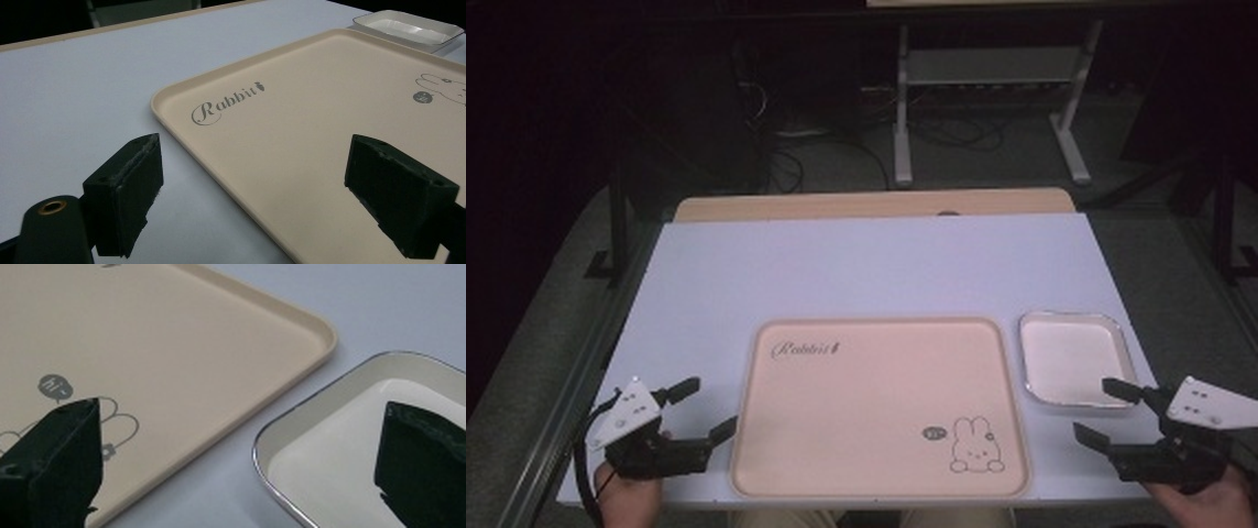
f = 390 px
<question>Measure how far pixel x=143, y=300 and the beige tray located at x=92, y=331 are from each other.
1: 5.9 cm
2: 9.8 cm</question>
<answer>1</answer>
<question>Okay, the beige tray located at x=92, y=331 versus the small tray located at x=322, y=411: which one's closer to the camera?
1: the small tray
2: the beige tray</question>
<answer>1</answer>
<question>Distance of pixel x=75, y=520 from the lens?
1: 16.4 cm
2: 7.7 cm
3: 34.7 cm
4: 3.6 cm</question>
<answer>2</answer>
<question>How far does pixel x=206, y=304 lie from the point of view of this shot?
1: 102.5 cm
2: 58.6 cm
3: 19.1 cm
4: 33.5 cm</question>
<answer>4</answer>
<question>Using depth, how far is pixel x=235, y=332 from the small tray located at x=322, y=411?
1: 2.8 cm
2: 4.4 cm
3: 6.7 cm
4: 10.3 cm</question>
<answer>4</answer>
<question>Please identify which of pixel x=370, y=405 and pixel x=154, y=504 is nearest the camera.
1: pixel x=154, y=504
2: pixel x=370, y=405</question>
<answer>1</answer>
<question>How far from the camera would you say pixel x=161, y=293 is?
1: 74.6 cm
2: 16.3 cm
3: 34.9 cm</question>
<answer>3</answer>
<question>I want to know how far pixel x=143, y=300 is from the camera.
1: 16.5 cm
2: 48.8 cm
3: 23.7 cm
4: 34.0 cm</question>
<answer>4</answer>
